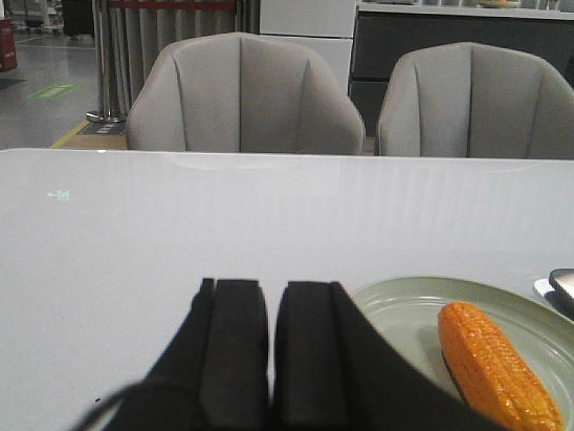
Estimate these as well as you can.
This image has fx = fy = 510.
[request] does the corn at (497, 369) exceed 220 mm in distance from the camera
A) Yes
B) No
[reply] A) Yes
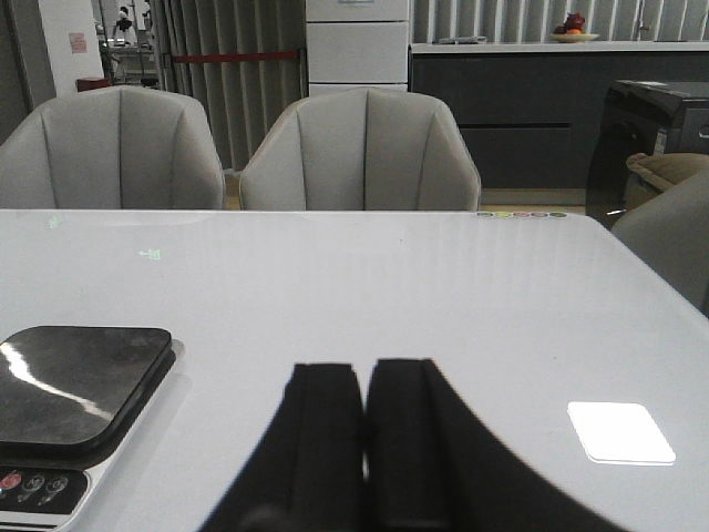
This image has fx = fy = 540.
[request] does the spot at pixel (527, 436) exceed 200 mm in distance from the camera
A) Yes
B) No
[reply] A) Yes
